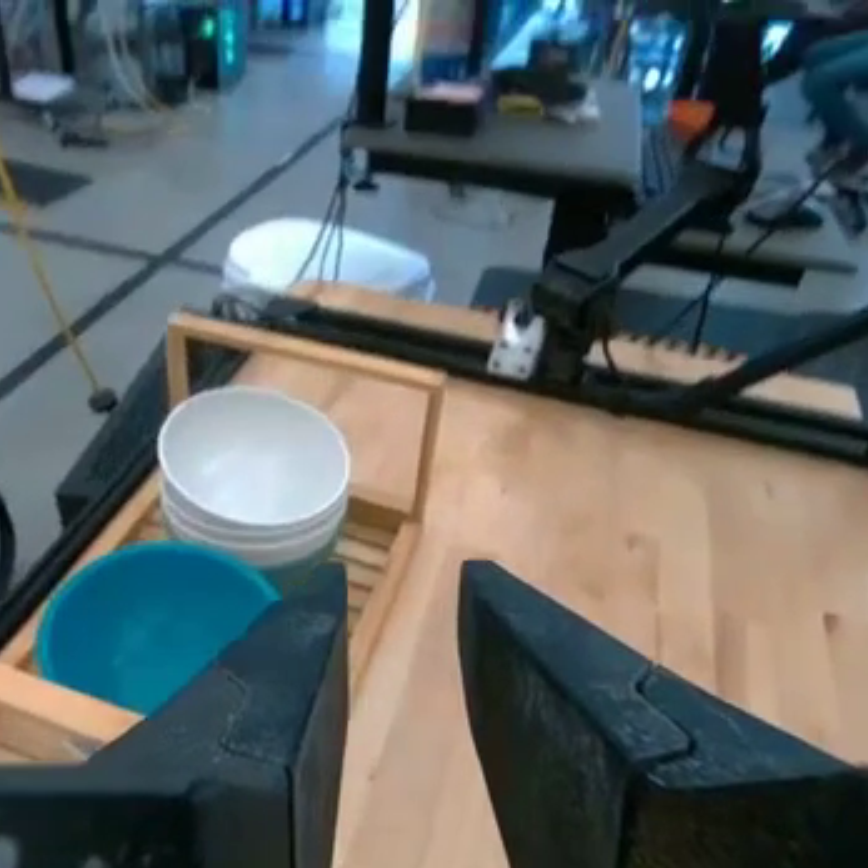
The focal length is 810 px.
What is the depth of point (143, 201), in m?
3.522
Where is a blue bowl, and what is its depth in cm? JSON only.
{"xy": [158, 604], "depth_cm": 55.5}
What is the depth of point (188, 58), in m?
4.570
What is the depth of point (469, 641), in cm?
9.7
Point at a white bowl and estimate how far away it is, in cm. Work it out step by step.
Position in the image: (253, 451)
Opposite edges: (158, 456), (348, 456)
Size in the image = 348 - 158 = 190 px
Real size ≈ 14.9 cm
Depth = focal length × real size / size in the image = 810 × 14.9 / 190 = 63.5 cm
